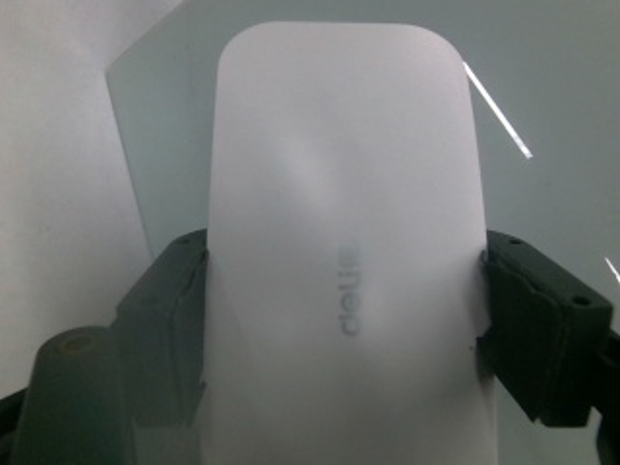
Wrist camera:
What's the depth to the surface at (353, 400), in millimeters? 71 millimeters
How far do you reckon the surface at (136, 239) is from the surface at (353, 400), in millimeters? 122 millimeters
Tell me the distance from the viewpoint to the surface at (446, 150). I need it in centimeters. 8.5 centimeters
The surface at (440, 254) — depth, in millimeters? 78 millimeters
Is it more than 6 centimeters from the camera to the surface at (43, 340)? Yep
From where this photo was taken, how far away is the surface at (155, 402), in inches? 2.4 inches
